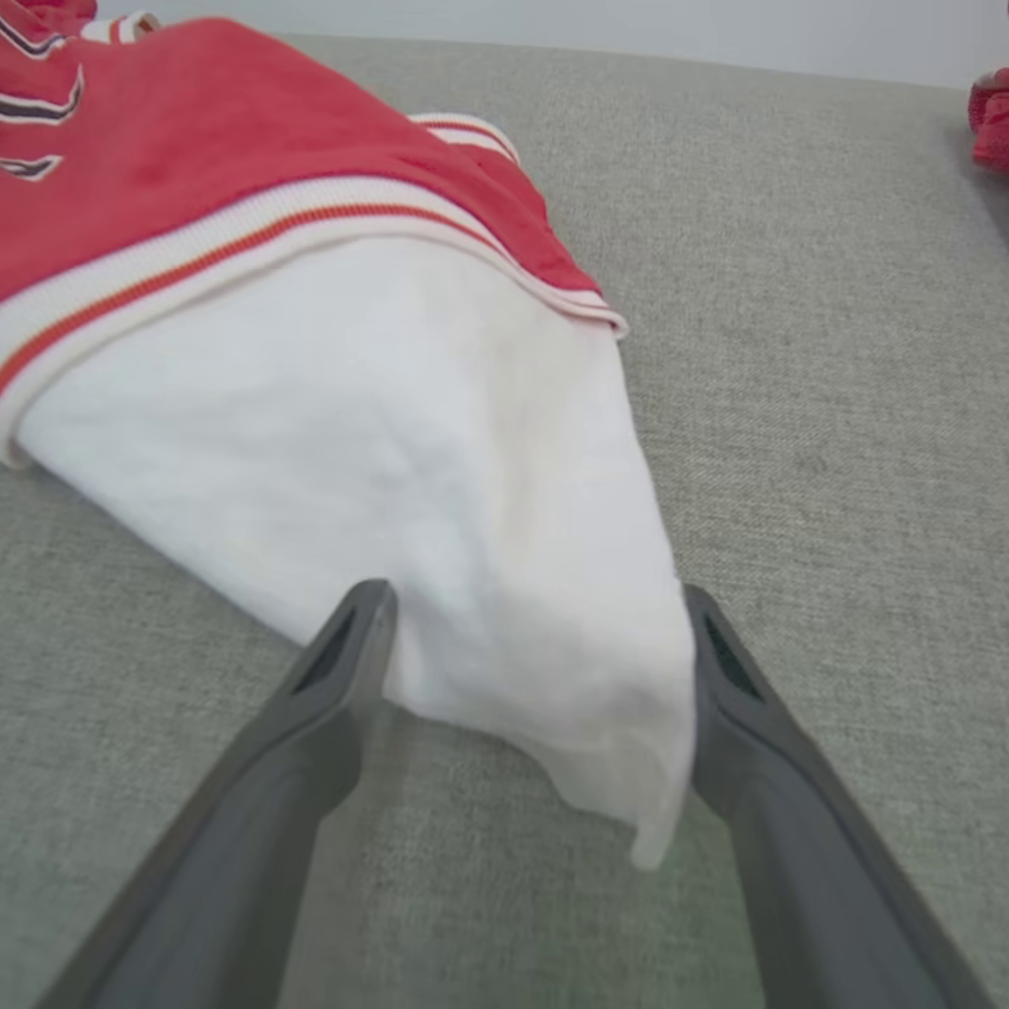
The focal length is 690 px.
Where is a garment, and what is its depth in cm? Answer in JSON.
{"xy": [80, 229], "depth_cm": 11.5}
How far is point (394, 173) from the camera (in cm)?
12.1
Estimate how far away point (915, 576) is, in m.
0.129
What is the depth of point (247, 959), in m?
0.059
